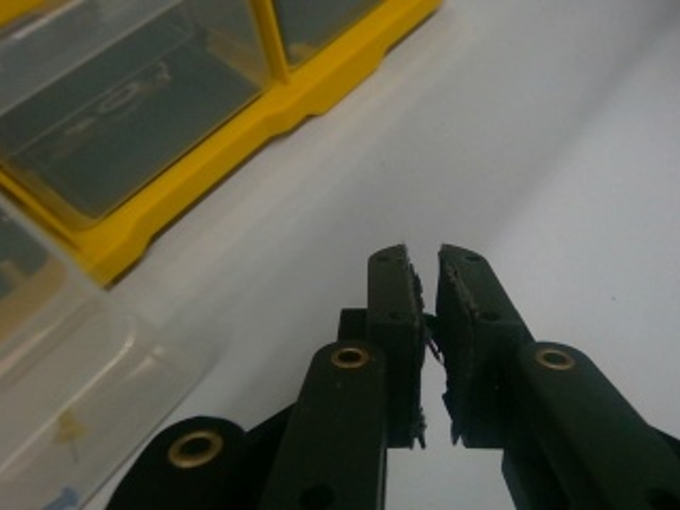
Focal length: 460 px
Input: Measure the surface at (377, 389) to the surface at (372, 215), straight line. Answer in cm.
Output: ~16.5cm.
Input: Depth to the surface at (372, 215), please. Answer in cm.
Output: ~22.4cm.
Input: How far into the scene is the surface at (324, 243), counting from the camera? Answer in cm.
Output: ~22.0cm.
